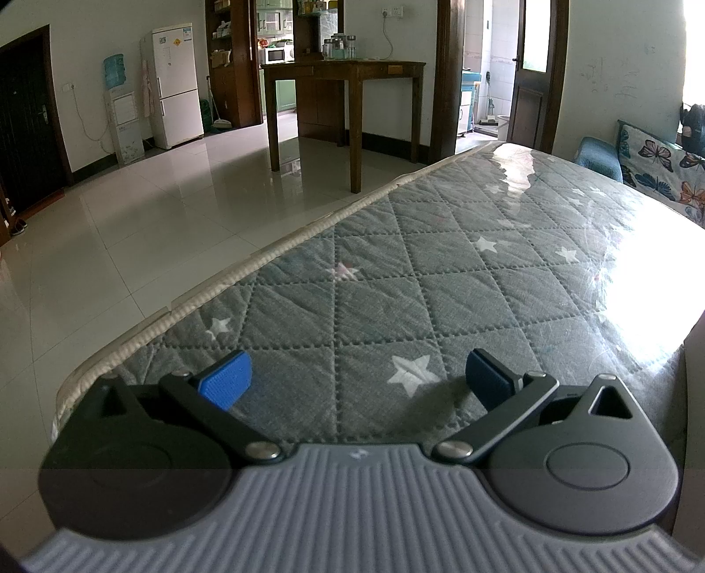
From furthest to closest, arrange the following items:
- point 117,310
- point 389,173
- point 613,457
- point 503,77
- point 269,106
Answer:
1. point 503,77
2. point 389,173
3. point 269,106
4. point 117,310
5. point 613,457

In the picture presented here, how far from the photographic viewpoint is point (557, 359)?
0.512 feet

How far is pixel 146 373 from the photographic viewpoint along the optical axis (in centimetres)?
14.7

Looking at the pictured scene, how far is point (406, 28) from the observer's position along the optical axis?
1795 mm

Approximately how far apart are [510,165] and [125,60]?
3.96 m

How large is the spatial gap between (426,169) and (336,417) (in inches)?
12.50

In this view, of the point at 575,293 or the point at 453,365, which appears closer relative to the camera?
the point at 453,365

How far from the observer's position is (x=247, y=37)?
2.92 m

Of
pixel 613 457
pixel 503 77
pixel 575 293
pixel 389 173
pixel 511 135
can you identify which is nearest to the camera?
pixel 613 457

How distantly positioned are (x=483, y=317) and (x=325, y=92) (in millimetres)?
2820

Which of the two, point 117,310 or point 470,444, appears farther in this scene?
point 117,310

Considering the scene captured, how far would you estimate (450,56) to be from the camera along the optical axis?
178.6 cm

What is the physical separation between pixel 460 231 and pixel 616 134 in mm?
1938

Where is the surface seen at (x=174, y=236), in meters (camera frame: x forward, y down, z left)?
(1.516, -0.222, 0.959)

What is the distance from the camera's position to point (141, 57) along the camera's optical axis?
2.39 meters

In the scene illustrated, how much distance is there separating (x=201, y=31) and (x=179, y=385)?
4.54m

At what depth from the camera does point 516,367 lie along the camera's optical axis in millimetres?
154

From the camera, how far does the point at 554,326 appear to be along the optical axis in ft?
0.57

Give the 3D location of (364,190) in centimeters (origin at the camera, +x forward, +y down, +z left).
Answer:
(192.1, -52.7, -2.9)

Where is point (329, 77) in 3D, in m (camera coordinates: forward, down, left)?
(1.539, -1.085, 0.159)

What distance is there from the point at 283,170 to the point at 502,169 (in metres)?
2.04

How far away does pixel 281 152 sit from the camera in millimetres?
2544

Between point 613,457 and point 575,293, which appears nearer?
point 613,457
